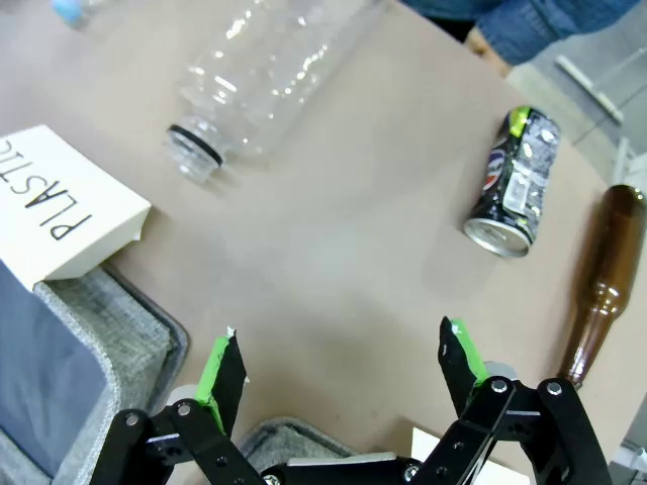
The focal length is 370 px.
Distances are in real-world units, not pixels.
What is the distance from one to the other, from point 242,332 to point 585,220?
315 mm

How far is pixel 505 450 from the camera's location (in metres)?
0.252

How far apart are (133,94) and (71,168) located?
92 millimetres

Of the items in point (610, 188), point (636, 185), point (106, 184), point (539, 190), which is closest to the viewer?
point (106, 184)

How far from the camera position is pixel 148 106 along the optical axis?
0.251 metres

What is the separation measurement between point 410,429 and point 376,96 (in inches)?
10.07

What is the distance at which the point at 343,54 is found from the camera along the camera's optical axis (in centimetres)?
27.4

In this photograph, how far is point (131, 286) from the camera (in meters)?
0.235

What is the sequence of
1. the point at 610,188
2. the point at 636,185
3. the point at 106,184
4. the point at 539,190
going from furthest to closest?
1. the point at 636,185
2. the point at 610,188
3. the point at 539,190
4. the point at 106,184

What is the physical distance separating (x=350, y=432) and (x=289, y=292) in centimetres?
11.0

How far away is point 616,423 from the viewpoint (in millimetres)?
269

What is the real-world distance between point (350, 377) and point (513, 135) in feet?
0.698

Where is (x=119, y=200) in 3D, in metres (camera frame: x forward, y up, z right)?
(0.199, 0.029, -0.122)

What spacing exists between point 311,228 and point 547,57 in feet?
5.969

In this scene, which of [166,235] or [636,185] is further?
[636,185]

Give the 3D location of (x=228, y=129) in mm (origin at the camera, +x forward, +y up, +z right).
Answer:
(256, 87, -69)

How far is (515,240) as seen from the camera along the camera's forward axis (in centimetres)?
23.6

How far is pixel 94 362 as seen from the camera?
0.217 m

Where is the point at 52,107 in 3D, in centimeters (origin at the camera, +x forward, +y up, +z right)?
(24.1, 12.2, -23.3)

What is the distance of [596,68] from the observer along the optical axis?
127.7 centimetres

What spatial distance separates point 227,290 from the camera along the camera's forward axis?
244mm

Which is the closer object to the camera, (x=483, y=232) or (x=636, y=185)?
(x=483, y=232)
